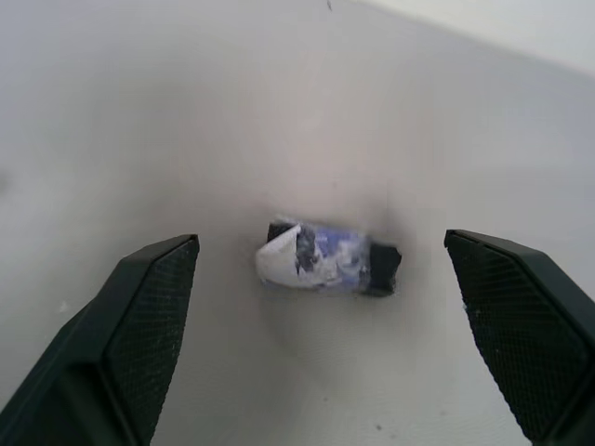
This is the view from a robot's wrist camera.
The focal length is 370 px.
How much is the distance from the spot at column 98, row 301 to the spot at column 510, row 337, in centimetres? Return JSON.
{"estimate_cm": 7.9}
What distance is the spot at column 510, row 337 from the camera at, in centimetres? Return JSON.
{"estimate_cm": 7.3}
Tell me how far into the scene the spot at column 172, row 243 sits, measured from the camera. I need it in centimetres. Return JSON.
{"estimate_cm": 8.8}
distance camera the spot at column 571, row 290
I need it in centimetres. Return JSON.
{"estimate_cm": 6.5}
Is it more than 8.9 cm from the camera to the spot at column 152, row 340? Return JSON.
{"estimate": false}
